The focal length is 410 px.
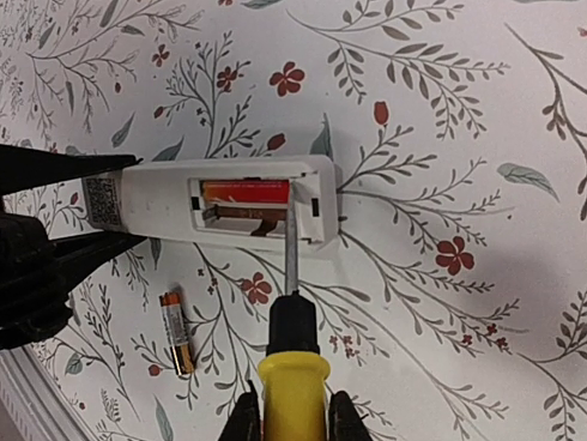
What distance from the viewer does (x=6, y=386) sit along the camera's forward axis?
0.334 metres

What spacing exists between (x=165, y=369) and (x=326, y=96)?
0.167 m

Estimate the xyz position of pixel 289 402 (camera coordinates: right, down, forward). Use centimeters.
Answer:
(-0.1, 4.1, 8.6)

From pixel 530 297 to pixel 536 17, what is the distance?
0.105 m

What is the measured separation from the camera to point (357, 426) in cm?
7.4

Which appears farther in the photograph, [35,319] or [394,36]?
[394,36]

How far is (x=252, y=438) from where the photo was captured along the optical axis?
0.236ft

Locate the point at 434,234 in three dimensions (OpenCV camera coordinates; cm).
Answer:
(5.2, 0.5, 14.6)

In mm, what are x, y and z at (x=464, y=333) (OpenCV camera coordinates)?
(63, 42, 139)

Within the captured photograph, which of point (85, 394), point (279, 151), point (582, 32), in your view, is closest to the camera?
point (582, 32)

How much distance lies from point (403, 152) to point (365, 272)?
4.9cm

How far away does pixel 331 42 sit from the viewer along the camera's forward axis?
0.546 ft

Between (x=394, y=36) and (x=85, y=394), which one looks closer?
(x=394, y=36)

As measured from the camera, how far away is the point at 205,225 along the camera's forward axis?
0.174m

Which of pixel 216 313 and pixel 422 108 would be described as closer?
pixel 422 108

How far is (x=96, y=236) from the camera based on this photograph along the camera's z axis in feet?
0.616

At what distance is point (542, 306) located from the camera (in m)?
0.125

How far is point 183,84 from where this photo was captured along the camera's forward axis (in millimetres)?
209

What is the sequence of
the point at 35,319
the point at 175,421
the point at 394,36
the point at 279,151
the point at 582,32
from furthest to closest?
1. the point at 175,421
2. the point at 279,151
3. the point at 394,36
4. the point at 582,32
5. the point at 35,319

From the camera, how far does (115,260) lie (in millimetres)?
235

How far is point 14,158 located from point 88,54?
157 millimetres

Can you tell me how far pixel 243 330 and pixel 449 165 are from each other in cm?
11.6

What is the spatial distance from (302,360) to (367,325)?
69 mm
